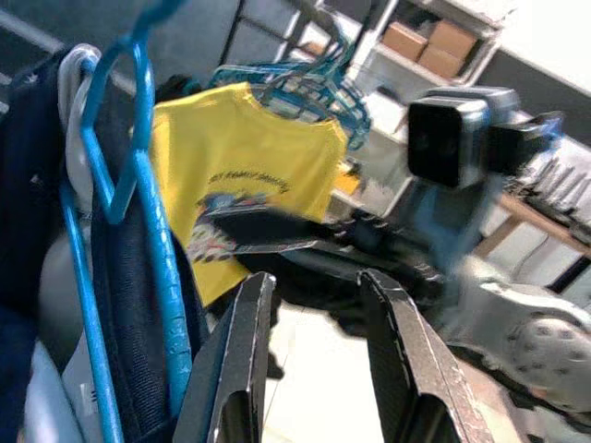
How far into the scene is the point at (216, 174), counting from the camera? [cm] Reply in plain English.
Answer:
I'd say 54.0 cm.
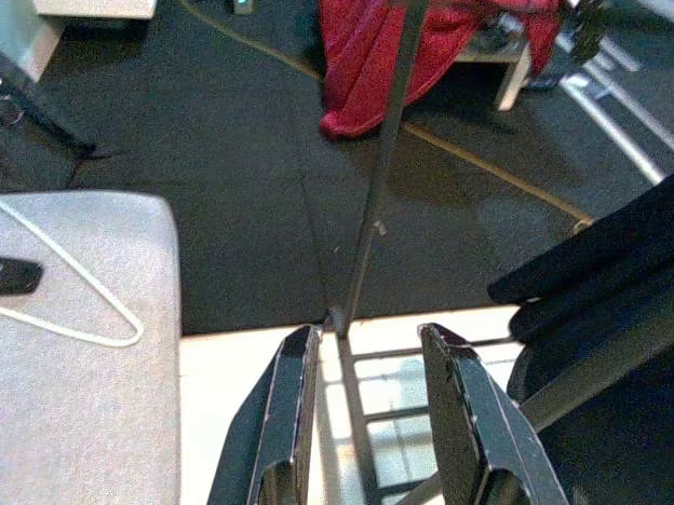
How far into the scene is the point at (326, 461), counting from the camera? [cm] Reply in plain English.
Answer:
I'd say 76.3 cm.
